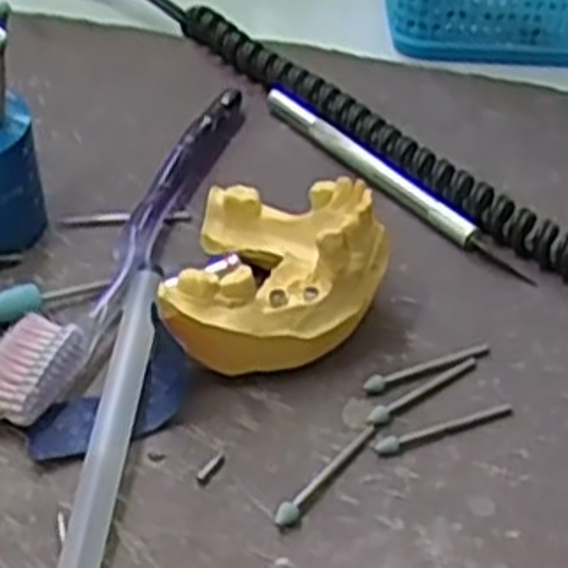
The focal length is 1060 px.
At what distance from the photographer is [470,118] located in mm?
421

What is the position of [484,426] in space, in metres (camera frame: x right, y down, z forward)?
(0.054, 0.038, 0.282)

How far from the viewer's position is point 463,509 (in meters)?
0.258

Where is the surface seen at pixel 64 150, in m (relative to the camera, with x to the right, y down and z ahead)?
(-0.079, -0.048, 0.395)

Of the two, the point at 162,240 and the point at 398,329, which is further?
the point at 162,240

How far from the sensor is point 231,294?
0.284 meters

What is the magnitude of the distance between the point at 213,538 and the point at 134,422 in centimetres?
4.2

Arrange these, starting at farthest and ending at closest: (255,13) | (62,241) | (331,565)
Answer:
(255,13), (62,241), (331,565)

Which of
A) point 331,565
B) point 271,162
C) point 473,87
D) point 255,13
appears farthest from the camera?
point 255,13

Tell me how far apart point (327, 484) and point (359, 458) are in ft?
0.040

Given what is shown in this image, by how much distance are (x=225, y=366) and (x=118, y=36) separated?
0.232 metres

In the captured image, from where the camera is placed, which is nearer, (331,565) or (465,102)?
(331,565)

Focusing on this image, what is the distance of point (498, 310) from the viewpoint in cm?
32.2

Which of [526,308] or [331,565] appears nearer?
[331,565]

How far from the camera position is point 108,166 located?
38.7cm

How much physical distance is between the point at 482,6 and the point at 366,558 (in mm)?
283

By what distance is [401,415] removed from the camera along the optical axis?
11.16 inches

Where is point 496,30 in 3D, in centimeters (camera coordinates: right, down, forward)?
(9.2, -10.9, 46.1)

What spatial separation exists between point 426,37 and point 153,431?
251 millimetres

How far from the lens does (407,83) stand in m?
0.443

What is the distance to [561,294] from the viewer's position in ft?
1.083

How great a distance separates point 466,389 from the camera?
0.964ft

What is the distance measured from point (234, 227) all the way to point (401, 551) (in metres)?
0.125
